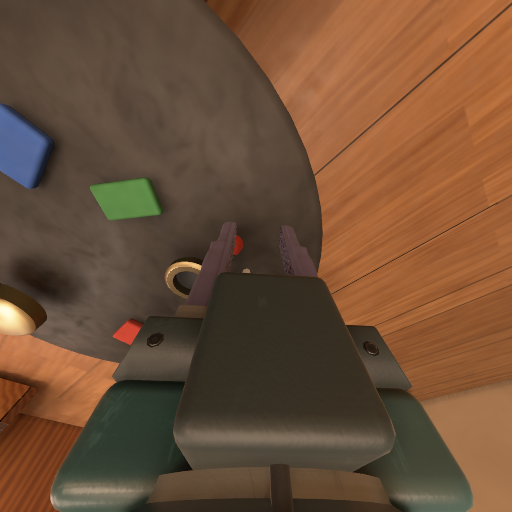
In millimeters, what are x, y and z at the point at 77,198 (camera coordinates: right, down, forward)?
(-193, -62, 197)

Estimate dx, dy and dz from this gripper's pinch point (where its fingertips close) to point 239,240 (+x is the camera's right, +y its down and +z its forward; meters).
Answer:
(-0.018, 0.007, 0.008)

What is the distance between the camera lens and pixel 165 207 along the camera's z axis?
0.201 m

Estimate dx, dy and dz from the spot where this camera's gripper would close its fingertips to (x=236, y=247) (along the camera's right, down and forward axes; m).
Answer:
(-0.020, 0.014, 0.006)

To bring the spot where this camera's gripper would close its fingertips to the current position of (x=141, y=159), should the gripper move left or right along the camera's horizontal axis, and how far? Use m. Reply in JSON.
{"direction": "left", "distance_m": 0.112}

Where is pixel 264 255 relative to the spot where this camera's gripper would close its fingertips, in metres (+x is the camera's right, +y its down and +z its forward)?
(0.009, 0.021, 0.068)

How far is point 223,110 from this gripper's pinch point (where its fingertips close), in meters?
0.106

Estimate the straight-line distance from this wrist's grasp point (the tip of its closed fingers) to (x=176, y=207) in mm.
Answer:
101

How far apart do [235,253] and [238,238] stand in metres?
0.015

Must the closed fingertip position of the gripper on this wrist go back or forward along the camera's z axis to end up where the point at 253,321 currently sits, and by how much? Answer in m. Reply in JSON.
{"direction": "back", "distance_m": 0.130}

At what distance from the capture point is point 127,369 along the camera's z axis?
4.8 centimetres

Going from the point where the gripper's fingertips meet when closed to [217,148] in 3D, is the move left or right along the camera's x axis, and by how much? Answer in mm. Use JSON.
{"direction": "left", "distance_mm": 38}

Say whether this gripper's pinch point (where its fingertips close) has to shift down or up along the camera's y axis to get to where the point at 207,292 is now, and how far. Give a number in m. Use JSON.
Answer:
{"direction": "down", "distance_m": 0.039}

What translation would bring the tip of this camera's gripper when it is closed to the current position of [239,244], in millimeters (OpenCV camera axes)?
(-17, 11, 7)

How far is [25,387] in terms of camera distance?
1.381 m

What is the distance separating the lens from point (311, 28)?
427 millimetres

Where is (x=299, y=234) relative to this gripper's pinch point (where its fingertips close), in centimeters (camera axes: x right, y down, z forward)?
(5.0, -0.4, 5.1)

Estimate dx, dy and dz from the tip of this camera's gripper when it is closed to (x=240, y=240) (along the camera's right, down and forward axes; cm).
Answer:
(-1.7, 0.7, 1.0)
